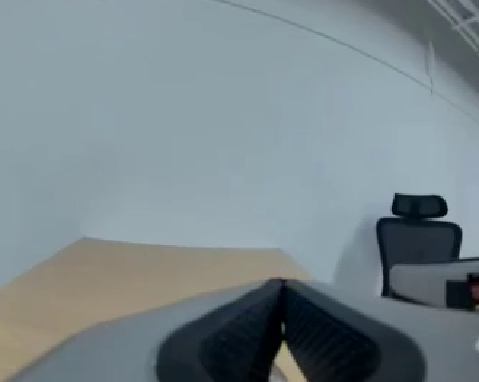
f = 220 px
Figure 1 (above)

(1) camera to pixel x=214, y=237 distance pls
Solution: I'd estimate 104.3 cm.
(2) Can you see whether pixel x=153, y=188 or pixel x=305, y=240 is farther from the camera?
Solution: Pixel x=305, y=240 is more distant.
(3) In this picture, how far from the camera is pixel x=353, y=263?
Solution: It's roughly 124.8 cm from the lens.
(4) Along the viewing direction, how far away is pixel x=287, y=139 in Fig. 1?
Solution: Roughly 110.2 cm from the viewpoint.
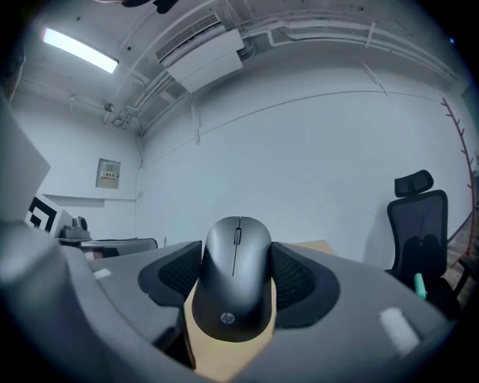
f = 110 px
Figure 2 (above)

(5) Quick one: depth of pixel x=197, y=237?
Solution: Estimated at 119.9 cm.
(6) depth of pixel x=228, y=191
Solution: Estimated at 109.6 cm.
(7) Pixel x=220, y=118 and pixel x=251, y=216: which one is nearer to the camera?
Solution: It's pixel x=251, y=216.
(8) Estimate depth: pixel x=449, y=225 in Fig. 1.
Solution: I'd estimate 88.6 cm.
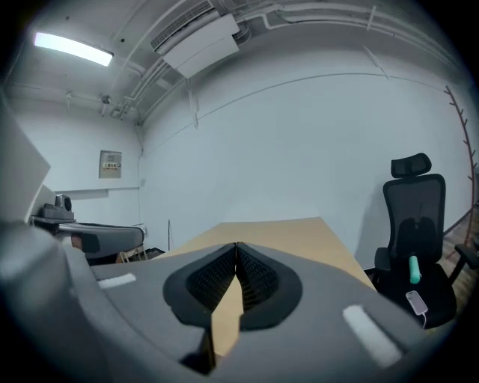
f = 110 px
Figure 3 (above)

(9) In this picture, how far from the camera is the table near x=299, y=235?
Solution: Roughly 59.6 cm.
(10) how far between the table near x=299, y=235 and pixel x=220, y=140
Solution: Just about 112.1 cm.
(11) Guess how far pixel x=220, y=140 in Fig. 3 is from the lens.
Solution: 115.3 cm.
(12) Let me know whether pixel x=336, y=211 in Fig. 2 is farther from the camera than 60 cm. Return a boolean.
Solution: true
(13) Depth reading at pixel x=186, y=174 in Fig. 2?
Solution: Roughly 134.3 cm from the viewpoint.
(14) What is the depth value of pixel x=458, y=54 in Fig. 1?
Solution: 155.3 cm, roughly.
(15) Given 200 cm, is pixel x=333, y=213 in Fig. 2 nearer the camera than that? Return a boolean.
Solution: true
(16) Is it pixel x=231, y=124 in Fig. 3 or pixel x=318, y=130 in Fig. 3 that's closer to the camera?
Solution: Closer: pixel x=318, y=130 in Fig. 3
